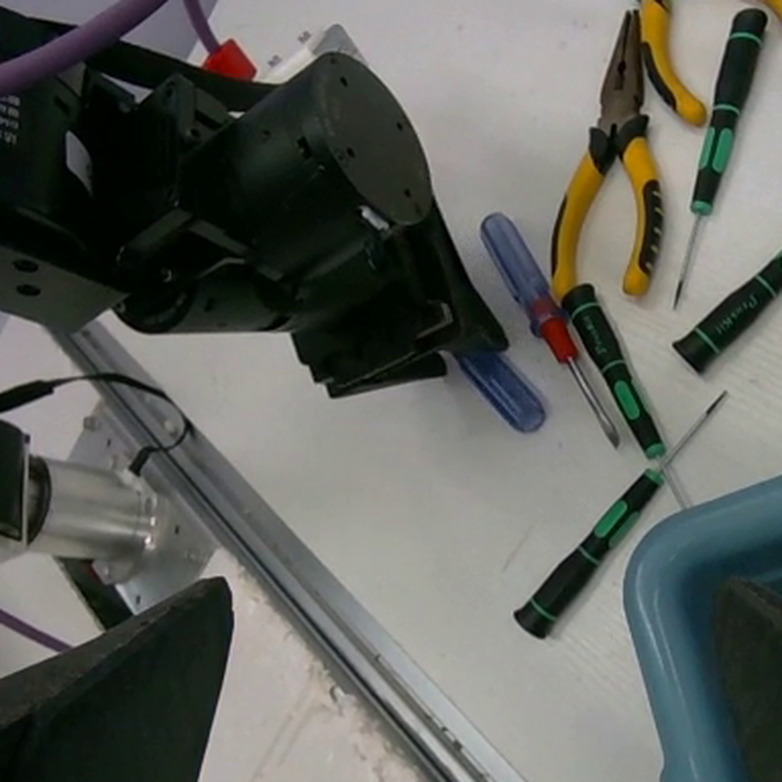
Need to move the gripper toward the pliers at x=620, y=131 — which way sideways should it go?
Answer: right
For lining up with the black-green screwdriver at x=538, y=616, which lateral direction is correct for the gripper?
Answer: right
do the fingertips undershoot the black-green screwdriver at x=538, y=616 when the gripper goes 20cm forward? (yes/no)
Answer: no
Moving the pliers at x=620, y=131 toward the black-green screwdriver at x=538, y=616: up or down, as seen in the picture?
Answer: down
